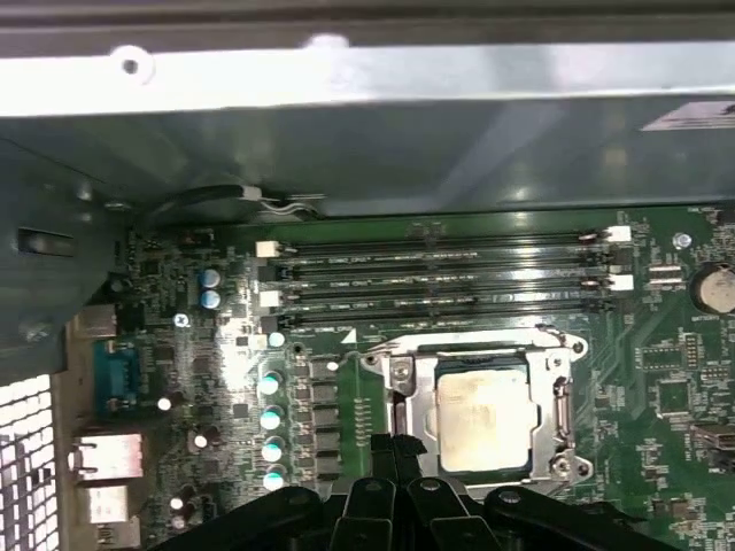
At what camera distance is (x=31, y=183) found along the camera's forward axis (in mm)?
112

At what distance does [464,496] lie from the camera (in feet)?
0.366

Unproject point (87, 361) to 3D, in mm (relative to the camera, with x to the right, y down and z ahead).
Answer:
(-111, 32, 181)

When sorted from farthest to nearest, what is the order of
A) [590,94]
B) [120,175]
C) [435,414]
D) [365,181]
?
[435,414]
[365,181]
[120,175]
[590,94]

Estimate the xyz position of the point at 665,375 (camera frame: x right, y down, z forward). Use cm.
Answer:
(13.9, 4.4, 20.9)

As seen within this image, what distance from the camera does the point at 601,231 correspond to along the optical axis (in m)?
0.196

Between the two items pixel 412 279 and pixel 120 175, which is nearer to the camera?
pixel 120 175

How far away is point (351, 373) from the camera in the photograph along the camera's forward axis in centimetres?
20.2

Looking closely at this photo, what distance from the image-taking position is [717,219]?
210 mm

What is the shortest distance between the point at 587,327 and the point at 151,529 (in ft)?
0.701

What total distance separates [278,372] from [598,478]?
15.4cm

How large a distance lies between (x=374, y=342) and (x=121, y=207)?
0.370 feet

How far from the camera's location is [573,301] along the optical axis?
20.5 centimetres

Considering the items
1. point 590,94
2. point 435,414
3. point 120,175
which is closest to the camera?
point 590,94

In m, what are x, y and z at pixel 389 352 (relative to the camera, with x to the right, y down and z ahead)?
(0.011, 0.032, 0.201)

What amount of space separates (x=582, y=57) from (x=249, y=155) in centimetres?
8.4

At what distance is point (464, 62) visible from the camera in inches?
2.15

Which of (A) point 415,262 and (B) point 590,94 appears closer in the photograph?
(B) point 590,94

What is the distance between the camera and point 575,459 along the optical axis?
0.672ft

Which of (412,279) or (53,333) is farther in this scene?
(412,279)

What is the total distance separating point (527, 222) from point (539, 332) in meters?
0.050

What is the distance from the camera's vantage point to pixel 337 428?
20.0 cm

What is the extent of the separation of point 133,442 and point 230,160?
118mm
